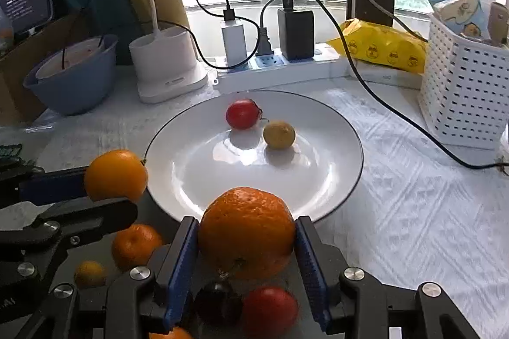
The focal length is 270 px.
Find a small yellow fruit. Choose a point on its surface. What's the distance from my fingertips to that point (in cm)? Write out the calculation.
Where the fingertips would meet: at (247, 226), depth ≈ 12.9 cm
Small yellow fruit: at (279, 135), depth ≈ 23.2 cm
Ahead = object depth − fingertip depth = 23.2 − 12.9 = 10.3 cm
Right of the fingertips ≈ 2.9 cm
Down from the fingertips ≈ -5.1 cm
Distance = √(ahead² + right² + down²) = √(10.3² + 2.9² + (-5.1)²) = 11.9 cm
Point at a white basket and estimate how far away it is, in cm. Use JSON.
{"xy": [470, 84], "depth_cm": 17.3}
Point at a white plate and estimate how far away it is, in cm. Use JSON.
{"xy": [197, 157], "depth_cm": 24.5}
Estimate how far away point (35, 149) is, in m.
0.301
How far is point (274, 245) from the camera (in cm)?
10.1
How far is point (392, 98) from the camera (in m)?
0.290
